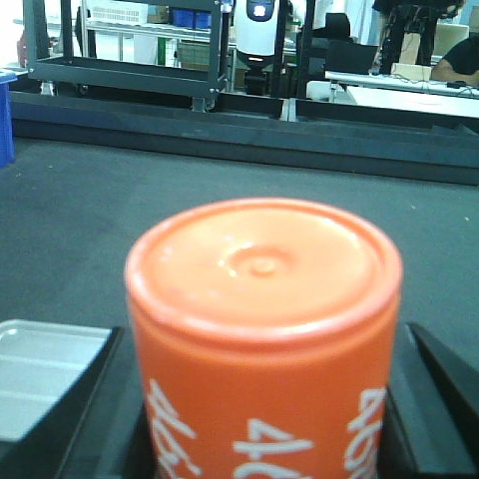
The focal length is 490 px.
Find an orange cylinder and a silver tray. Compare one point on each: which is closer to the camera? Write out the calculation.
Orange cylinder: at (263, 299), depth ≈ 7.8 cm
Silver tray: at (9, 381), depth ≈ 45.0 cm
Compare the depths: 7.8 < 45.0
Closer to the camera: orange cylinder
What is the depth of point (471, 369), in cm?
9.7
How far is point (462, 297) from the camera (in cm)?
66.3
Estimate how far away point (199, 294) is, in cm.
8.0
